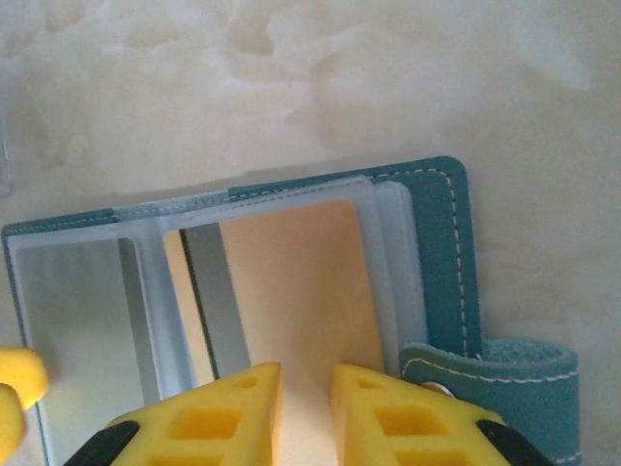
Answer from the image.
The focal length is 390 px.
| depth difference (the tan card located at <290, 291> farther than the spot at <221, 417>) | 2.3 centimeters |
| the spot at <377, 23> depth from viewpoint | 8.7 centimeters |
| the spot at <556, 80> distance from lens | 7.5 centimeters |
